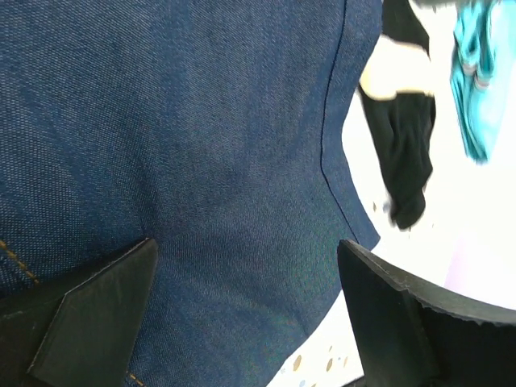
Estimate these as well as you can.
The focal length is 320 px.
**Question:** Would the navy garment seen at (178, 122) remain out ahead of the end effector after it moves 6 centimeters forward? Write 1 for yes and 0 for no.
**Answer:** 0

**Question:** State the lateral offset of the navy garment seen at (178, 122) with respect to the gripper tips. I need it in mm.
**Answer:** 29 to the left

